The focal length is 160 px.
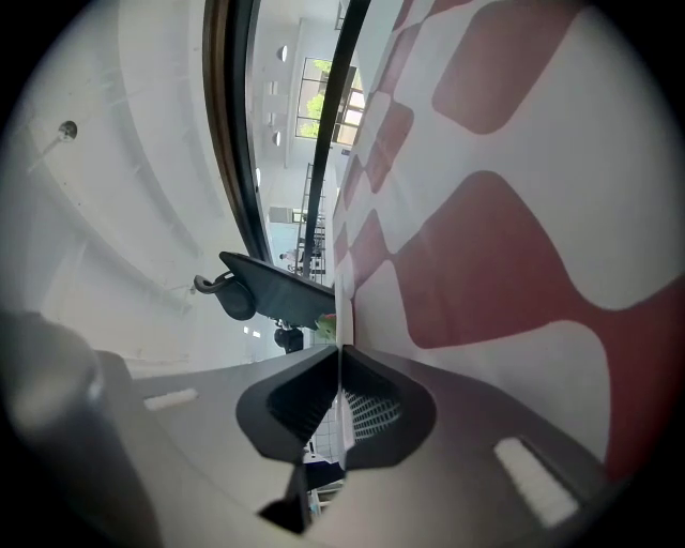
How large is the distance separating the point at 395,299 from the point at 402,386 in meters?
0.07

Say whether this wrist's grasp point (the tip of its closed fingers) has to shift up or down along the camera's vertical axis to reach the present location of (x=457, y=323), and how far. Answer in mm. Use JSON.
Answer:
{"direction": "up", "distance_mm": 28}

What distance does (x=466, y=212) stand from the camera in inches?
2.54

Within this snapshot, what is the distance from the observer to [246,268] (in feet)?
1.46

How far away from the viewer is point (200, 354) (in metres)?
2.94

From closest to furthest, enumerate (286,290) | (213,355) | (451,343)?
(451,343)
(286,290)
(213,355)

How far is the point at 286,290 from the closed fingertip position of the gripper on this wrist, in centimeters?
44.1

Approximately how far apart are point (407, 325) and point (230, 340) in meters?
4.81

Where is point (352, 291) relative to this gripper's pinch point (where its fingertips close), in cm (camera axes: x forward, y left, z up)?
(11.5, -1.8, 2.5)

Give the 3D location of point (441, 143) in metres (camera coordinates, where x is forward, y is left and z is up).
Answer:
(0.074, -0.058, 0.077)

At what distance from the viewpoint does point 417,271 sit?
9.9cm

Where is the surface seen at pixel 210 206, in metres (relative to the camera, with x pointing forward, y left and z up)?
(3.385, 3.502, 1.707)

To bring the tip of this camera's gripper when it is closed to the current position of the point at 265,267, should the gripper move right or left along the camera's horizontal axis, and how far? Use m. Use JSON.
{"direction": "left", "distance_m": 0.211}

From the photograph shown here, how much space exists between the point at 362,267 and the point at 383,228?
60 millimetres

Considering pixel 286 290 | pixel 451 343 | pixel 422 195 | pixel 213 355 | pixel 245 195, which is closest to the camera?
pixel 451 343

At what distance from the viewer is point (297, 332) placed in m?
2.35

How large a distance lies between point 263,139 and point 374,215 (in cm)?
619.2

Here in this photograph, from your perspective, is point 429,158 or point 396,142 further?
point 396,142

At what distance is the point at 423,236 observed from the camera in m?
0.10

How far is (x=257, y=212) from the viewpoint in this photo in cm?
44.5

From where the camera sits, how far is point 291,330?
240.1cm

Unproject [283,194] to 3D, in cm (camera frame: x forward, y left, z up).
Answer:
(516.8, 212.8, 268.1)

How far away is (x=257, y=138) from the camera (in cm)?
386.8

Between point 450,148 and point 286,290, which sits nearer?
point 450,148

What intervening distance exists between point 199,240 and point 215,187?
146.6 centimetres

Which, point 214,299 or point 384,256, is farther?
point 214,299
